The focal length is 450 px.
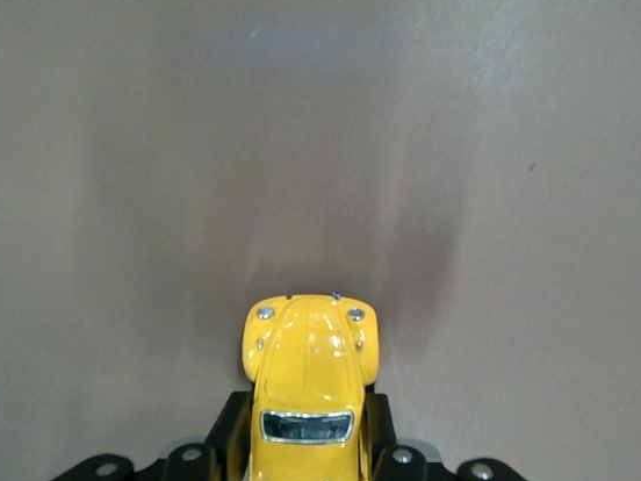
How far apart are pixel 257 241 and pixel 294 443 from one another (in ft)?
0.237

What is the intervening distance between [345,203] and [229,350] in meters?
0.071

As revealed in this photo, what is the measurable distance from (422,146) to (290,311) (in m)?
0.075

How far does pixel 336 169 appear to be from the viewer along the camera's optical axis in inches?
6.47

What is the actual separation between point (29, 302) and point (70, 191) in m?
0.046

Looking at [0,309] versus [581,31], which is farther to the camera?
[0,309]

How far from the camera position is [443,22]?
0.158m

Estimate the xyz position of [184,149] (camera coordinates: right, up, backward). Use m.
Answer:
(-0.050, 0.033, -0.167)

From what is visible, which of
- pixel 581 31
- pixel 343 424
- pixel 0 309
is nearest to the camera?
pixel 343 424

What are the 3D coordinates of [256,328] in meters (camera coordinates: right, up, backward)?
(-0.021, -0.029, -0.149)

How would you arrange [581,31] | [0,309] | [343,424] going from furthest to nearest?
[0,309], [581,31], [343,424]

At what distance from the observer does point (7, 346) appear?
177 mm

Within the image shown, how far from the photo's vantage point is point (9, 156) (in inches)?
6.74

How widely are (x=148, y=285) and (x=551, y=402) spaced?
6.31 inches

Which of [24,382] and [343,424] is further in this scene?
[24,382]

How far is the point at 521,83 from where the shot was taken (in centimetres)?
15.8

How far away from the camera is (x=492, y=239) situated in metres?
0.163

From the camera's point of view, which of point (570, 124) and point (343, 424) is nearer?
point (343, 424)

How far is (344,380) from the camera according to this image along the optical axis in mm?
134

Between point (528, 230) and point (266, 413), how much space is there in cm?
11.2

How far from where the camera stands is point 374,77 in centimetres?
16.1

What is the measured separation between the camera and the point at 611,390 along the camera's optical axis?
0.164 meters

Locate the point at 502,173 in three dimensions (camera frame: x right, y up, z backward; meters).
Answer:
(0.066, 0.024, -0.161)
